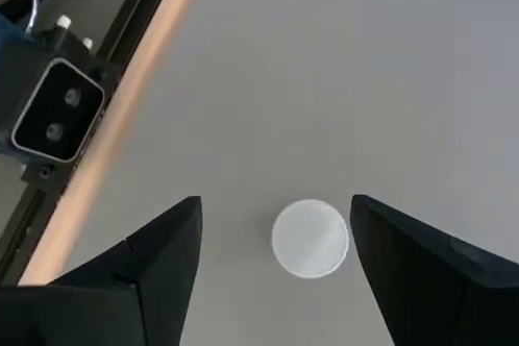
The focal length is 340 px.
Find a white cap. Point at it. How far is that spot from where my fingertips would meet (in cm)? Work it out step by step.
Where the fingertips would meet: at (284, 215), depth: about 10.9 cm
White cap: at (311, 236), depth: about 11.6 cm
Ahead = object depth - fingertip depth = 11.6 - 10.9 = 0.7 cm
Right of the fingertips: about 1.0 cm
Down from the fingertips: about 0.8 cm
Straight-line distance = sqrt(ahead^2 + right^2 + down^2) = sqrt(0.7^2 + 1.0^2 + 0.8^2) = 1.5 cm
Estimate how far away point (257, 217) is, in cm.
17.7
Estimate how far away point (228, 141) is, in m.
0.185
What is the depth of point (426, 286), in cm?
7.0
